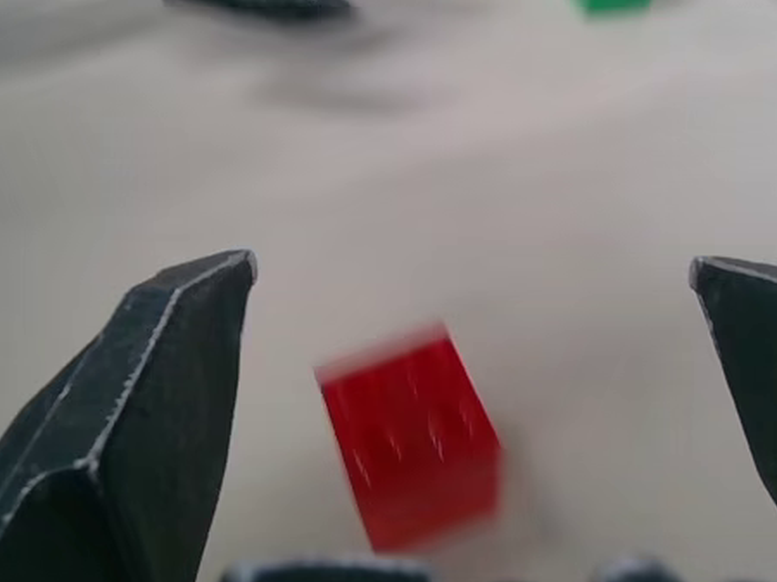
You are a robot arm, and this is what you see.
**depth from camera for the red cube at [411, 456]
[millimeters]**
About 137 mm.

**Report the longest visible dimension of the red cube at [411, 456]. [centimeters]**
About 4.4 cm.

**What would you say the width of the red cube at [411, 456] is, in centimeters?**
About 3.1 cm.

